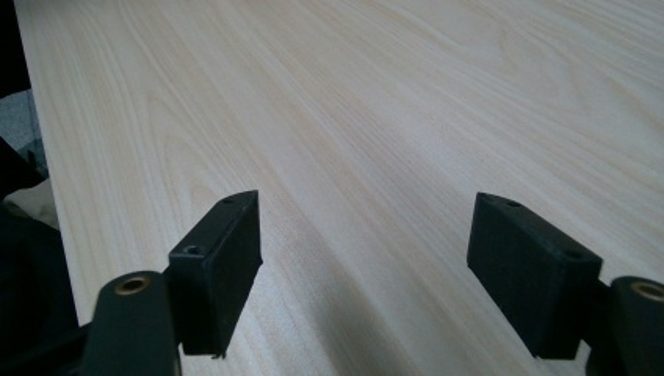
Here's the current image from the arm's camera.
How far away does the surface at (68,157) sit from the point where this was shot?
Depth: 197 mm.
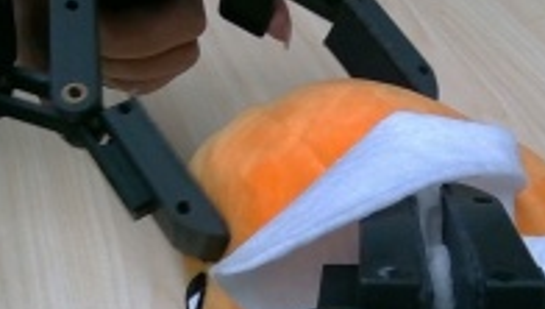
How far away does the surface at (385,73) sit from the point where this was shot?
Depth: 174 mm.
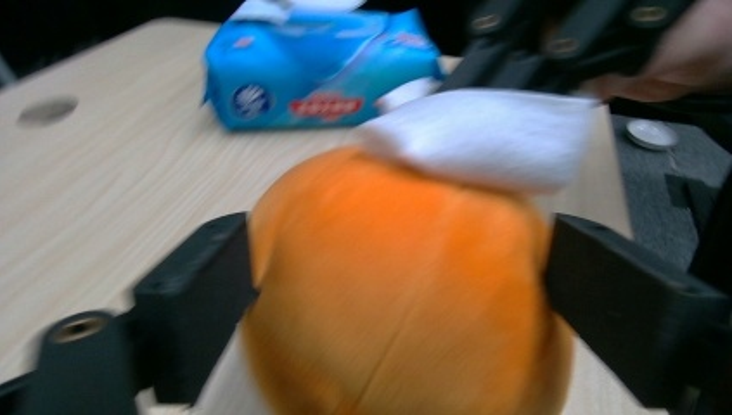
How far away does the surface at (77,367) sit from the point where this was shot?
Depth: 50 mm.
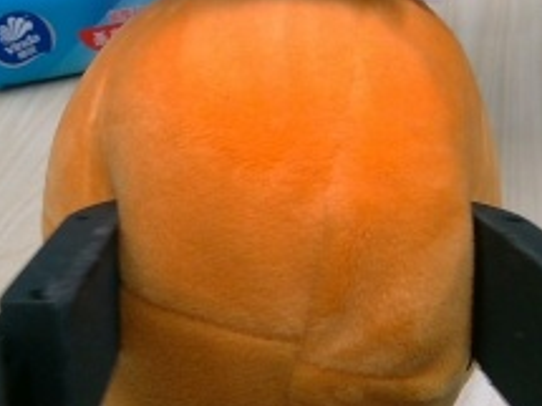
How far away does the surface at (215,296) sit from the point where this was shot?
Depth: 76 mm.
